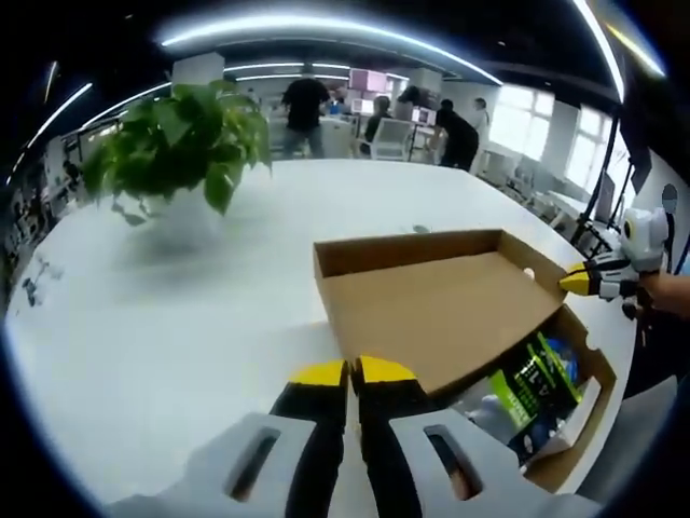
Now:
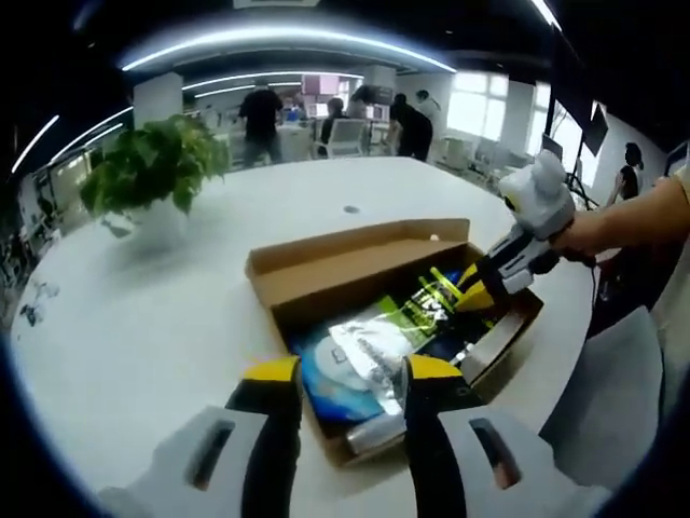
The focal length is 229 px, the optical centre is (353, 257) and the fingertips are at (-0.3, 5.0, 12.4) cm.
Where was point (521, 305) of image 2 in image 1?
[598, 369]
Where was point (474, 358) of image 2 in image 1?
[563, 438]
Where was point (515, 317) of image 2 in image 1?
[594, 386]
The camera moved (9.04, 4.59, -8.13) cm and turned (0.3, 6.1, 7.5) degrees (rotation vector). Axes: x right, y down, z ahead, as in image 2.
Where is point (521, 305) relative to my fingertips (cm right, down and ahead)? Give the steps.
Same point in image 1: (598, 369)
Lens distortion: too large to triangulate
Estimated depth ≈ 23.9 cm
Right of the camera ≈ 22.4 cm
Down from the camera ≈ 6.4 cm
Offset = (right, down, depth) − fingertips = (22.4, 6.4, 23.9) − (-0.3, 5.0, 12.4) = (22.7, 1.4, 11.5) cm
Would the fingertips close on that exact spot? no
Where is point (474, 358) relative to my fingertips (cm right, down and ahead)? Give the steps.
Same point in image 1: (563, 438)
Lens distortion: too large to triangulate
Estimated depth ≈ 18.9 cm
Right of the camera ≈ 12.2 cm
Down from the camera ≈ 10.1 cm
Offset = (right, down, depth) − fingertips = (12.2, 10.1, 18.9) − (-0.3, 5.0, 12.4) = (12.5, 5.1, 6.5) cm
Would the fingertips close on that exact spot? no
